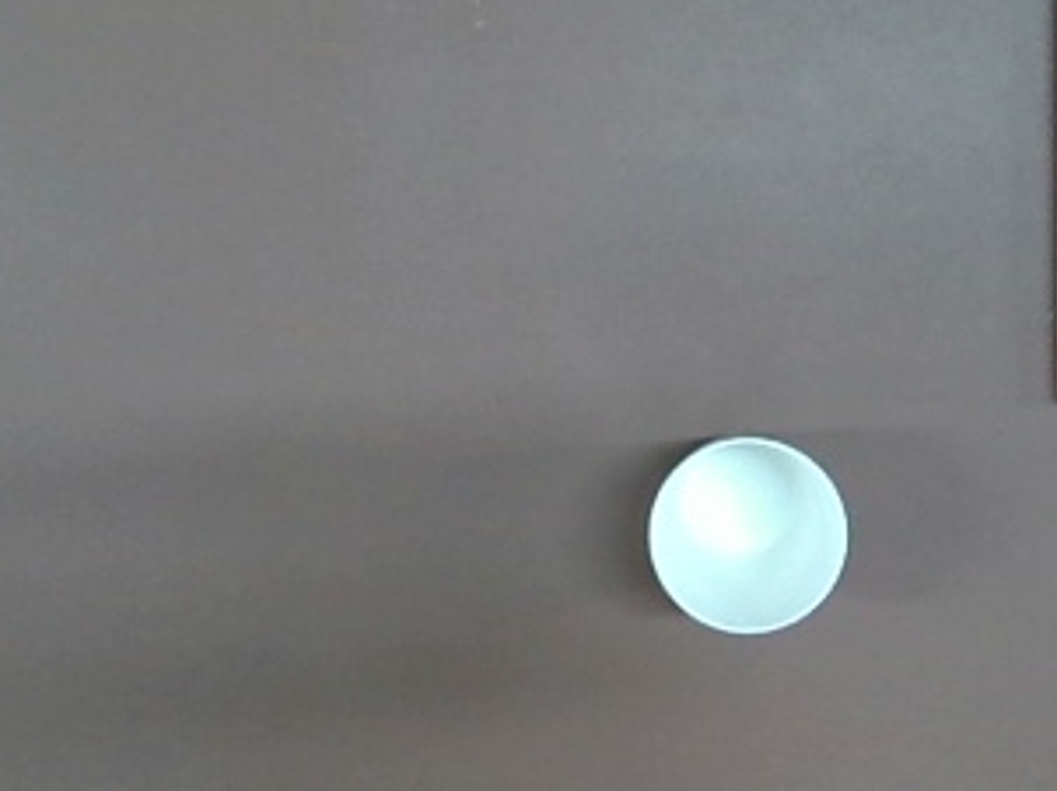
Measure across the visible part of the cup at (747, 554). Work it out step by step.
Actual span ~ 8.2 cm
Edge pixels: (747, 439), (747, 631)
Apparent span = 631 - 439 = 192 px
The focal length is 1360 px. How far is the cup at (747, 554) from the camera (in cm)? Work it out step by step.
Distance = focal length * actual span / apparent span = 1360 * 8.2 / 192 = 58.1 cm
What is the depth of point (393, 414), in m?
0.60
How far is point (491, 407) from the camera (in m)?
0.60
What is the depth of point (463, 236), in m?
0.58
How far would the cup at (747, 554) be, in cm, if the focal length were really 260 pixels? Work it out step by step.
Distance = focal length * actual span / apparent span = 260 * 8.2 / 192 = 11.1 cm
